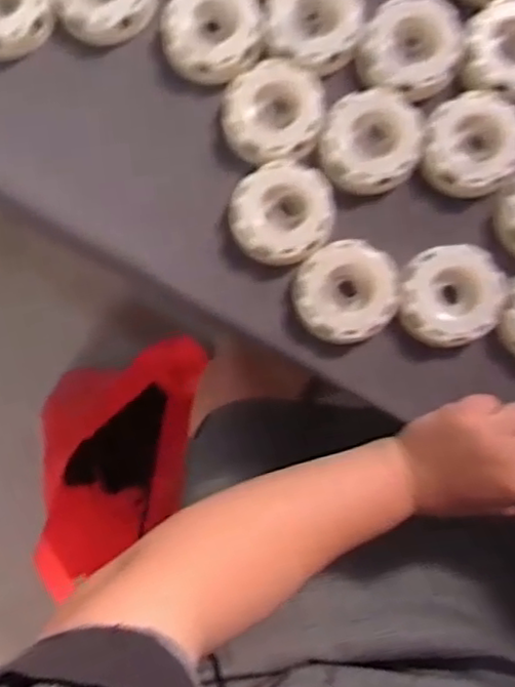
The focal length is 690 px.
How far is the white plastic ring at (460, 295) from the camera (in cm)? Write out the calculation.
Edges: (401, 294), (508, 294)
Real size ~ 7.2 cm
Size in pixels = 508 - 401 = 107 px
Distance = focal length * real size / size in pixels = 690 * 7.2 / 107 = 46.4 cm
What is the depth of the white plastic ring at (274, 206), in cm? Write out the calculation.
Edges: (227, 212), (335, 212)
Real size ~ 7.3 cm
Size in pixels = 335 - 227 = 108 px
Distance = focal length * real size / size in pixels = 690 * 7.3 / 108 = 46.6 cm
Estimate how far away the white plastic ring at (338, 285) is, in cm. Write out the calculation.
Edges: (291, 291), (398, 291)
Real size ~ 7.2 cm
Size in pixels = 398 - 291 = 107 px
Distance = focal length * real size / size in pixels = 690 * 7.2 / 107 = 46.4 cm
